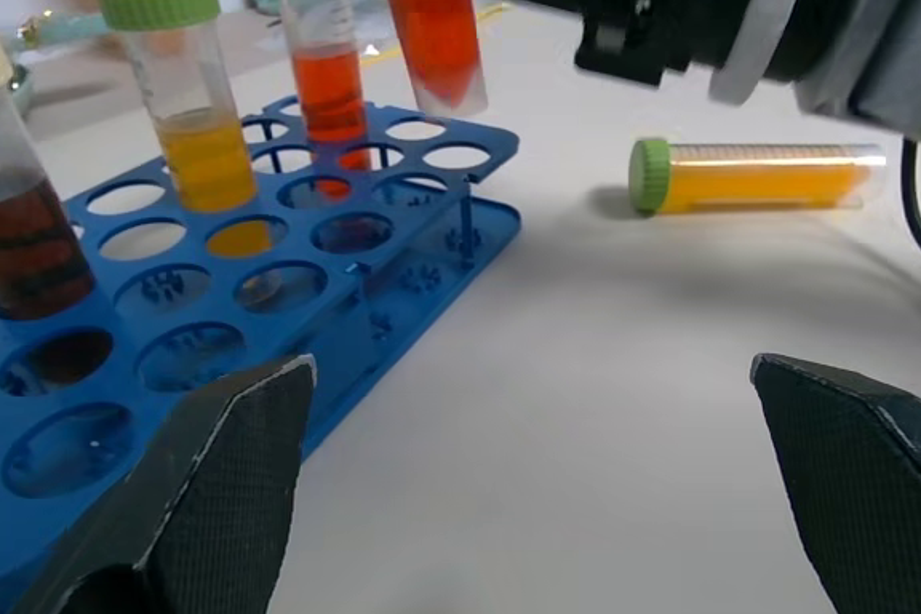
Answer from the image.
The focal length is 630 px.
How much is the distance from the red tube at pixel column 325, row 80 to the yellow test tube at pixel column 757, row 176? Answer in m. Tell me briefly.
0.204 m
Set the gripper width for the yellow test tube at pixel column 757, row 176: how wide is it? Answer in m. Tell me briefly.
0.031 m wide.
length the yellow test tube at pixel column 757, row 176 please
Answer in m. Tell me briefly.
Approximately 0.115 m.
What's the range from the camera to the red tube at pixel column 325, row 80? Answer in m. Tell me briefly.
Roughly 0.274 m from the viewpoint.
